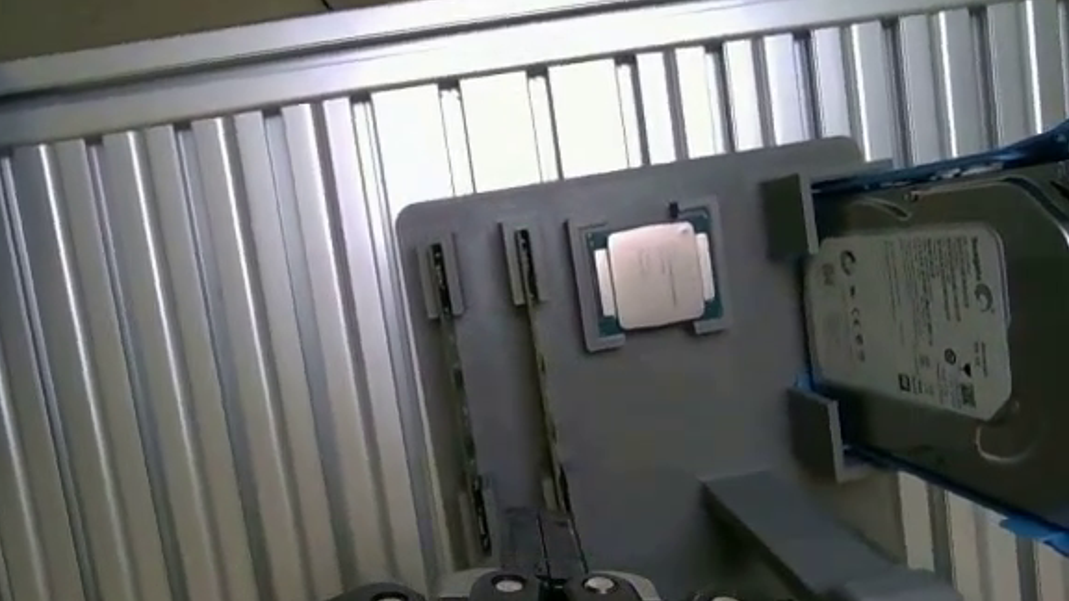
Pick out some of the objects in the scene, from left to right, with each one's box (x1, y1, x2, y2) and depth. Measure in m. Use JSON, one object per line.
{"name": "gray plastic tray", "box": [397, 139, 900, 597], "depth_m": 0.328}
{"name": "silver CPU processor", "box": [596, 223, 715, 330], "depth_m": 0.310}

